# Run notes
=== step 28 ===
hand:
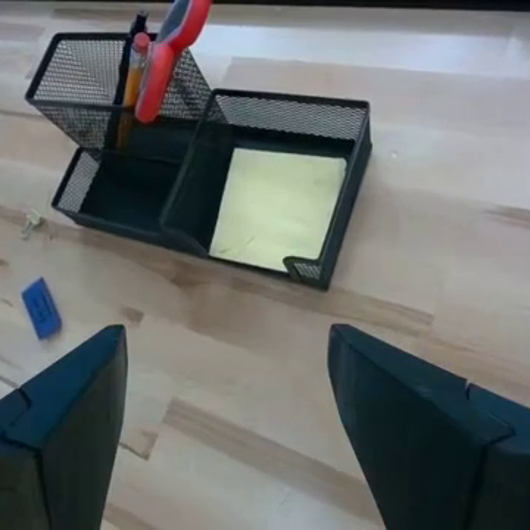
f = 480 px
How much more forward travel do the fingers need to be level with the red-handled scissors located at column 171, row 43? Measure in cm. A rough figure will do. About 17 centimeters.
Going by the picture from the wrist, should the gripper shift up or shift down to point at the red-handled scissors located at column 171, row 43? Move up in the image.
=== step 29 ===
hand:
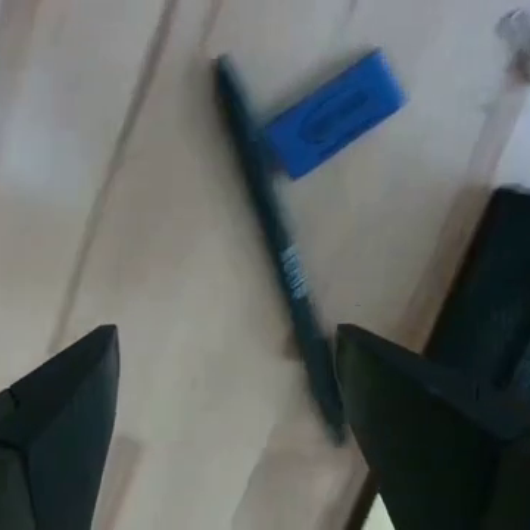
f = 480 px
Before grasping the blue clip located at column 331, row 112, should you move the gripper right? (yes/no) yes
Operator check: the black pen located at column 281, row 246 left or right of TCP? Right, as far as I can tell.
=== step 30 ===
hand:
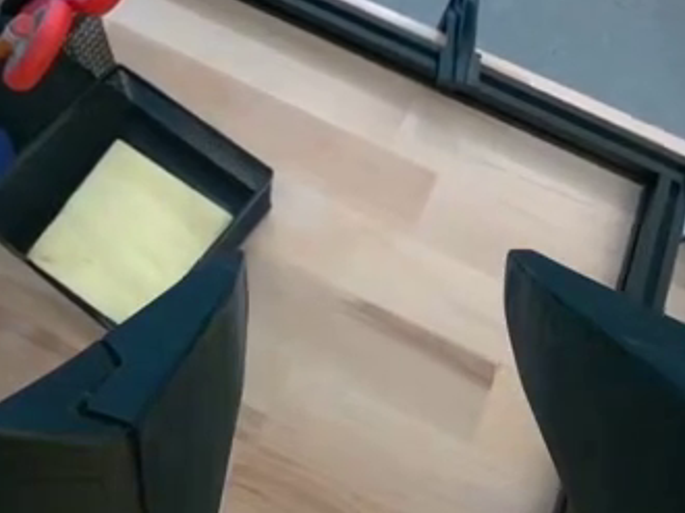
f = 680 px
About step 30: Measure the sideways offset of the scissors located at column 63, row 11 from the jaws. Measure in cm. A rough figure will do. Something like 11 centimeters to the left.
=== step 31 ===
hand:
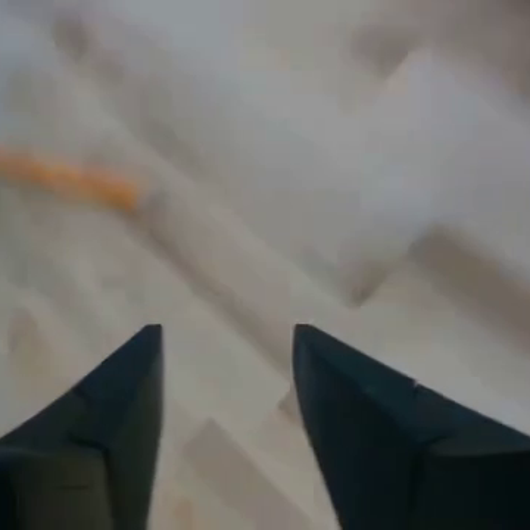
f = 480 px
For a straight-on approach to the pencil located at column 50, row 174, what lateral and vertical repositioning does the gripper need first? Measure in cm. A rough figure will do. Shift 9 centimeters to the left and 1 centimeter up.
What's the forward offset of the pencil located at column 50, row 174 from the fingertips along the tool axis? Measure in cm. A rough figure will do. Close to 18 centimeters.
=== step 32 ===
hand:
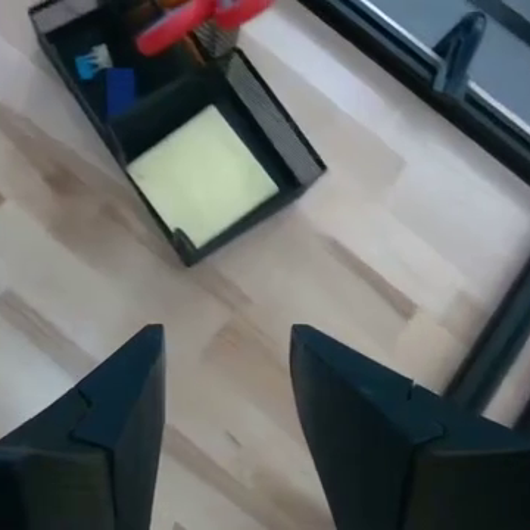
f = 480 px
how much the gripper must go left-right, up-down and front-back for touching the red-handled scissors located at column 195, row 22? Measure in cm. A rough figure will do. Approximately 1 centimeter to the left, 8 centimeters up and 15 centimeters forward.
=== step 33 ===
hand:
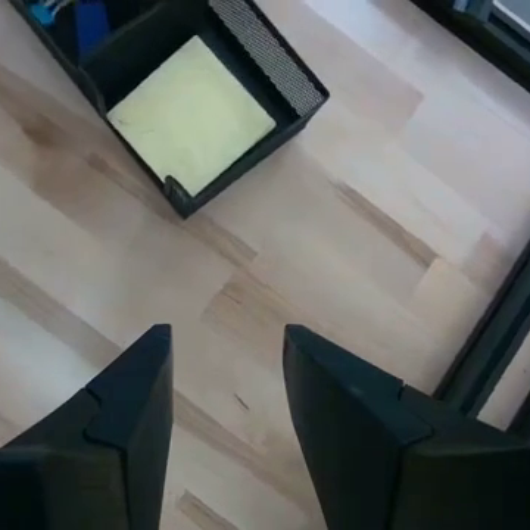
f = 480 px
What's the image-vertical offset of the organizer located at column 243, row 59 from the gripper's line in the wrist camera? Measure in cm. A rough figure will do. Just 7 centimeters up.
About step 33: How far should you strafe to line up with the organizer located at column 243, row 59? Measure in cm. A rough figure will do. About 2 centimeters to the right.
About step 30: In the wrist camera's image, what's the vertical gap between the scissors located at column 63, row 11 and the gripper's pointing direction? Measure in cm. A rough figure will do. 2 centimeters up in the wrist view.
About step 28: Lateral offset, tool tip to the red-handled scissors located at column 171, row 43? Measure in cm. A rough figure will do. Looks like 2 centimeters to the left.
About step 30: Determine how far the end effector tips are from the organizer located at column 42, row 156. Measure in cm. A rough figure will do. I'd put it at 29 centimeters.
